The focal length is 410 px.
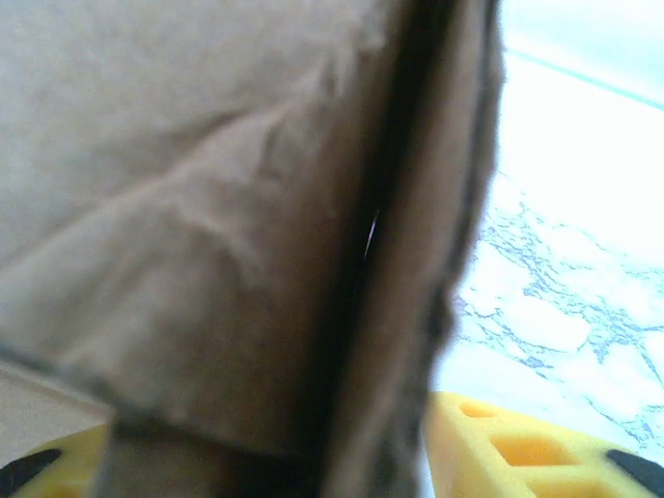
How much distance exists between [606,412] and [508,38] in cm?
25.6

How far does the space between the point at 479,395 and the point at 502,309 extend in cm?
4.2

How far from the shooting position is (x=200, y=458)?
0.066 meters

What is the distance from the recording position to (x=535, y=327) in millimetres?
186

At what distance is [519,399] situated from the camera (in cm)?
16.9

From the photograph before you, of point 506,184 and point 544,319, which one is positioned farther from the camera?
point 506,184

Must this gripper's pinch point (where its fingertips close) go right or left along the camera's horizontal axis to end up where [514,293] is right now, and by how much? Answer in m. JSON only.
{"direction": "right", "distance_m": 0.086}

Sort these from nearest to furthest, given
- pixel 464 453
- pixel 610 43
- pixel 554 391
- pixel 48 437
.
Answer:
pixel 464 453 < pixel 48 437 < pixel 554 391 < pixel 610 43

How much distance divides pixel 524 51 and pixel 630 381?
0.753 ft

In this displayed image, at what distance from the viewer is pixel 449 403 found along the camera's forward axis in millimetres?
81

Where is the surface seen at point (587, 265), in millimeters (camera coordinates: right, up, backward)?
(129, -6, -204)

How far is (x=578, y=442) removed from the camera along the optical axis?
6.6 cm

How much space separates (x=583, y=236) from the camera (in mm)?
213

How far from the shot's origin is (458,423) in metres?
0.072

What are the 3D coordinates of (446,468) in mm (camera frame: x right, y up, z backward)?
(21, -40, -75)

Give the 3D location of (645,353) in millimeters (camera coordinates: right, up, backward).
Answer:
(143, -46, -184)

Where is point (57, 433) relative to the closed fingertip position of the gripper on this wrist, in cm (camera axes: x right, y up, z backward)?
(-10.1, -3.0, -5.5)

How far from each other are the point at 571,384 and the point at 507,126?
0.153 meters

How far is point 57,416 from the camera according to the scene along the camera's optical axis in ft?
0.496

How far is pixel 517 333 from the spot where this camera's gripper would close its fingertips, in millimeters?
123

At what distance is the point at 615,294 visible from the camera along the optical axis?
0.648ft

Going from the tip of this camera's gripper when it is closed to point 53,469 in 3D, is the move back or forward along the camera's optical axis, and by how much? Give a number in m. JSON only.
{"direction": "back", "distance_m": 0.034}

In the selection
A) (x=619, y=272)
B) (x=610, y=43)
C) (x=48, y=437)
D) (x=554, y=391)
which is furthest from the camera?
(x=610, y=43)

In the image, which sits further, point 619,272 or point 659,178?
point 659,178

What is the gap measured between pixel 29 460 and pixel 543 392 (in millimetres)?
177

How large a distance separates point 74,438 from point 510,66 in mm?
309

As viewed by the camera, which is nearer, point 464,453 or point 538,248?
point 464,453
